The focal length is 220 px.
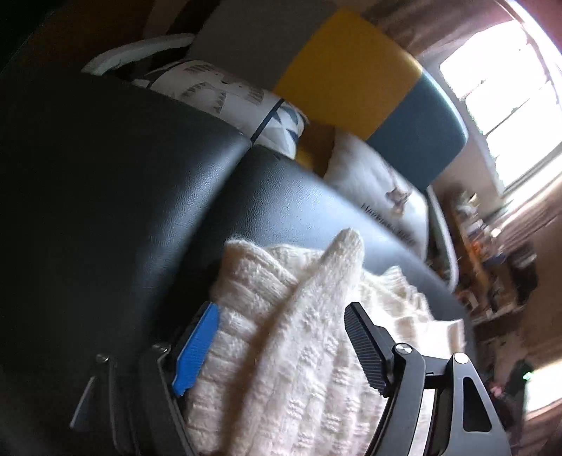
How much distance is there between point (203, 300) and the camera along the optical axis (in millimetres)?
165

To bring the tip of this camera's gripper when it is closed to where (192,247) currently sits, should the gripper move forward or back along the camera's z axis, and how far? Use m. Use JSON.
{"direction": "forward", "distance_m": 0.049}

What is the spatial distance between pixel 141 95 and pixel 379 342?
1.270ft

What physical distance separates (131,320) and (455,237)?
1.493 m

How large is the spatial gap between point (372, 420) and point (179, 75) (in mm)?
772

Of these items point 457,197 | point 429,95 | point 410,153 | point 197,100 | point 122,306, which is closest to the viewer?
point 122,306

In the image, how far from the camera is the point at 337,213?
0.296m

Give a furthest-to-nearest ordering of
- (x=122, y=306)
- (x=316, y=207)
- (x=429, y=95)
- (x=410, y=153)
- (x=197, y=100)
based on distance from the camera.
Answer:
1. (x=410, y=153)
2. (x=429, y=95)
3. (x=197, y=100)
4. (x=316, y=207)
5. (x=122, y=306)

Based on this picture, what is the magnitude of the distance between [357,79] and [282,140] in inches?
15.41

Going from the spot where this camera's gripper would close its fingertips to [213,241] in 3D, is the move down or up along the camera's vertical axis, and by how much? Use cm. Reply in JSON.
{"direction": "up", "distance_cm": 3.8}

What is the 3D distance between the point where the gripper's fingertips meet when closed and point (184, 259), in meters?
0.093

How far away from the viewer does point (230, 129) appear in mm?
274

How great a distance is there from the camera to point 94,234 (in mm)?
133

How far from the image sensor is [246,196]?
22.9cm

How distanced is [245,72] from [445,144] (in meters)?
0.824

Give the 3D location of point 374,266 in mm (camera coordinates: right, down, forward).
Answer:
(139, 31, 294)

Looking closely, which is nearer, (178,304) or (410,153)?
(178,304)

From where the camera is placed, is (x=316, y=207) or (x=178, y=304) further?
(x=316, y=207)

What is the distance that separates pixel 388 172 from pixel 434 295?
445 mm

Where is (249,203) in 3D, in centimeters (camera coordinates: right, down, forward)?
(-3.2, -4.4, 22.7)

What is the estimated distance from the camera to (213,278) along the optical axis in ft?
0.581

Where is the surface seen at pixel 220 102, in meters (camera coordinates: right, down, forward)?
(-0.145, -0.354, 0.440)

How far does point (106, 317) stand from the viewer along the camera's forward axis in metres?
0.117

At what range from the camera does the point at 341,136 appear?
2.121 feet

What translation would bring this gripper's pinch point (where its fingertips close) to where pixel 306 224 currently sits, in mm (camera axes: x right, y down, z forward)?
(33, -59, 126)

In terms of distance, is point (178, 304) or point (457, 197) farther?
point (457, 197)

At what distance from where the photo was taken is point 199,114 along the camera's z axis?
255mm
